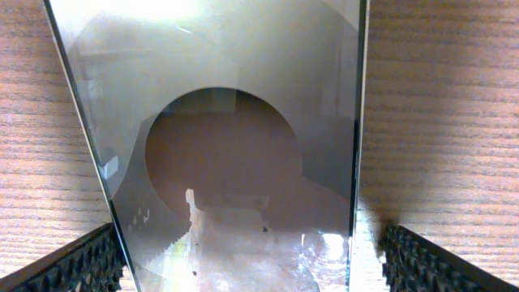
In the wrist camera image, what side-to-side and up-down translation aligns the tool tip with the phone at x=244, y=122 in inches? 0.2 inches left and 1.8 inches up should do it.
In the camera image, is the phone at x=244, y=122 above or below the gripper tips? In the camera image, the phone at x=244, y=122 is above the gripper tips.
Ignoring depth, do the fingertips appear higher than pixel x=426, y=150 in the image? No.
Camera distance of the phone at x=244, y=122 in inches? Somewhere near 3.0 inches.
